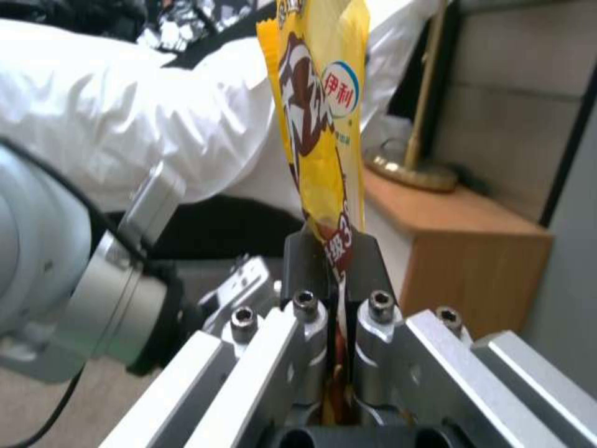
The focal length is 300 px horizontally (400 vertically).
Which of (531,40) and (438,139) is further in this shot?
(438,139)

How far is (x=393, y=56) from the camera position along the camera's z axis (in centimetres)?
81.7

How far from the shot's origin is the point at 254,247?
0.85 meters

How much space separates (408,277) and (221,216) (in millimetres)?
496

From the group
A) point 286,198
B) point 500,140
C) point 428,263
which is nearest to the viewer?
point 428,263

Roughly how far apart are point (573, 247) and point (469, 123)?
304 mm

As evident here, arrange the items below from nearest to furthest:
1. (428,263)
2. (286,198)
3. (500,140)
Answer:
(428,263)
(500,140)
(286,198)

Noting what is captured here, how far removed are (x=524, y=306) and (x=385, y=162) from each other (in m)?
0.34

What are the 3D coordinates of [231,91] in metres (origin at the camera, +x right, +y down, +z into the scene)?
(-0.144, -0.209, 0.648)

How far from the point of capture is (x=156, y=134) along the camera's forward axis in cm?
65.5

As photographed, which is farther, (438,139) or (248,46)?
(438,139)

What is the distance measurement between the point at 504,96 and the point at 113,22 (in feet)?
4.04

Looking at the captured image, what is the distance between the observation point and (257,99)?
67.2 centimetres

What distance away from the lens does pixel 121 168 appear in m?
0.67

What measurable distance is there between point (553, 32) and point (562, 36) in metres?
0.02

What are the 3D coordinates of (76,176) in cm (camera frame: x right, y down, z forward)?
(-46.4, -7.2, 62.8)

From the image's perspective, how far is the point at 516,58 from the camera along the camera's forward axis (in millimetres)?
601

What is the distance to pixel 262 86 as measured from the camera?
2.187 feet

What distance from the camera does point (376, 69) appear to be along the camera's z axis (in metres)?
0.81

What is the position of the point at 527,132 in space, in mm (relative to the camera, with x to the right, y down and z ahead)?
(441, -131, 584)

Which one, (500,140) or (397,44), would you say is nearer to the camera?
(500,140)

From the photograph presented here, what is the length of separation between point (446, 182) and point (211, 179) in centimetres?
53.0

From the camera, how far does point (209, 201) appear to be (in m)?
0.78
